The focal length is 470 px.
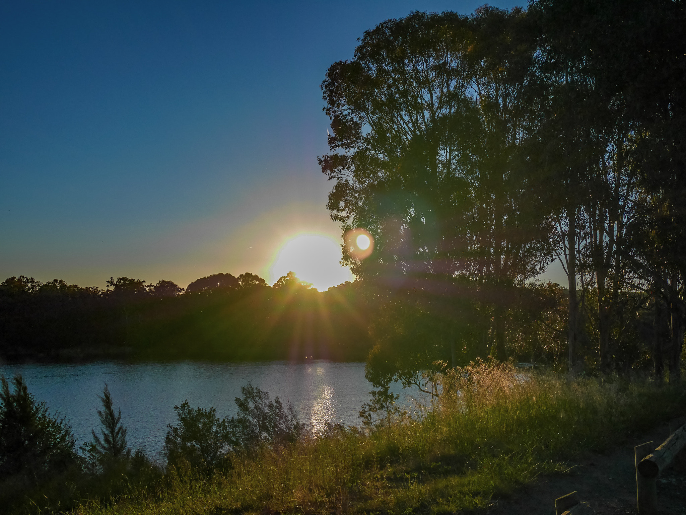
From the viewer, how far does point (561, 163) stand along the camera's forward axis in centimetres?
1134

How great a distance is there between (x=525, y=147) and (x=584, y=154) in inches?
55.9

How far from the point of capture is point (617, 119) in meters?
10.9

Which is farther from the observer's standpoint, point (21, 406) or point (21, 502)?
point (21, 406)

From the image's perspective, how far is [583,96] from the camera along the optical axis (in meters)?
11.1

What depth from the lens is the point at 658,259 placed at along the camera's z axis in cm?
1031

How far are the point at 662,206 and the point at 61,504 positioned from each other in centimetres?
1516

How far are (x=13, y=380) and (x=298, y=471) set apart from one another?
19902 mm

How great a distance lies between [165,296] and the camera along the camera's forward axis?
78062mm

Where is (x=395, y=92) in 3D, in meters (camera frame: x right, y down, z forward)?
(1.82, -5.69, 16.16)

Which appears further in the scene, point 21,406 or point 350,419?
point 350,419

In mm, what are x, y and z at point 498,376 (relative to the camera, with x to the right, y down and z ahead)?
(2604, 1994, 7832)

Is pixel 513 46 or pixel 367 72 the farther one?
pixel 367 72

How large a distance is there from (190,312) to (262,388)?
41277mm

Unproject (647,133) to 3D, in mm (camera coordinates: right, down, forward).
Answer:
(7013, -2857, 10797)

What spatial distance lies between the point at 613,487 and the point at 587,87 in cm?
975

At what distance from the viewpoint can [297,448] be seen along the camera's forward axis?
655cm

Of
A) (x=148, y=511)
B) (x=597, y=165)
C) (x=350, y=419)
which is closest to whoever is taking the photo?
(x=148, y=511)

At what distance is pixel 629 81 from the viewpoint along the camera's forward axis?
10.2 metres

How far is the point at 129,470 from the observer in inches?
544

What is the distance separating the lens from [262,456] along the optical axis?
6.77 m

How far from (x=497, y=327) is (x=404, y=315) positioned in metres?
3.28

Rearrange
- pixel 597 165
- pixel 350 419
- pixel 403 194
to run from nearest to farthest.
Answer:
pixel 597 165 < pixel 403 194 < pixel 350 419
